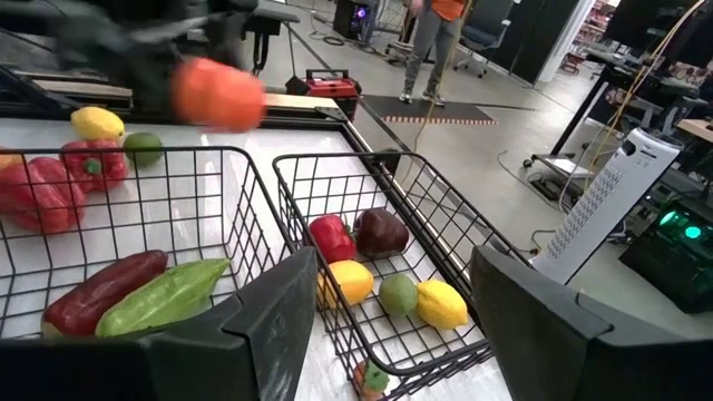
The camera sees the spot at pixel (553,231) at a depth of 2557 mm.
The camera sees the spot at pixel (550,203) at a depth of 2896 mm.
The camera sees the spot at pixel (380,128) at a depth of 3242 mm.
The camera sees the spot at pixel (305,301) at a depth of 90 mm.
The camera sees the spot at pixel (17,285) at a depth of 360 mm.
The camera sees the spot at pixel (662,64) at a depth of 2476 mm.
